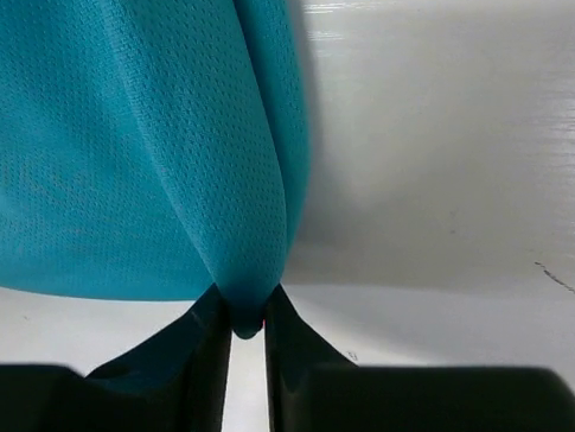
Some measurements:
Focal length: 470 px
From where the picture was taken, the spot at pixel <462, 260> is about 12.3 cm away.
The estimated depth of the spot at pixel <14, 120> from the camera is 13.1 cm.
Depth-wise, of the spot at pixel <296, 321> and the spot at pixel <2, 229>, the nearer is the spot at pixel <296, 321>.
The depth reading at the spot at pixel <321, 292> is 14.8 cm.
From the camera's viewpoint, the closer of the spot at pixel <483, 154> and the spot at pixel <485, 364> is the spot at pixel <483, 154>.
